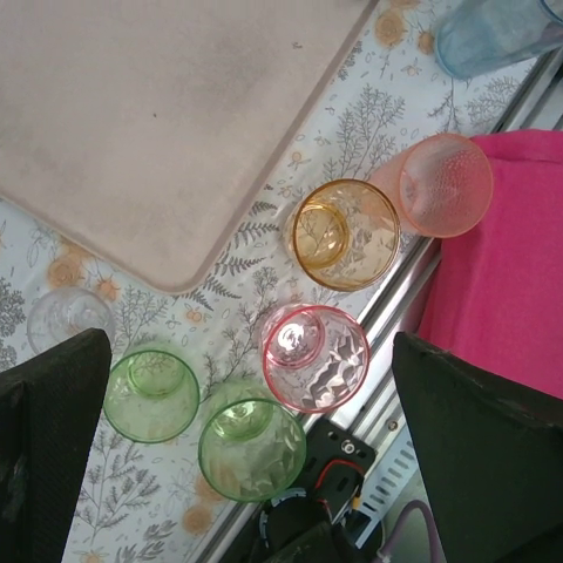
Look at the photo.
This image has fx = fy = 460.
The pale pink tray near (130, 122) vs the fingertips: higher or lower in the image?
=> higher
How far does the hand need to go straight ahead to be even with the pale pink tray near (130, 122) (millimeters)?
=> roughly 277 mm
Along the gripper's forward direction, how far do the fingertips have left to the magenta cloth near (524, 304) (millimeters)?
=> roughly 171 mm
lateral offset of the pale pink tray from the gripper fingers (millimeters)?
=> left: 104 mm
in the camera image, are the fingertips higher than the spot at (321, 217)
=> no
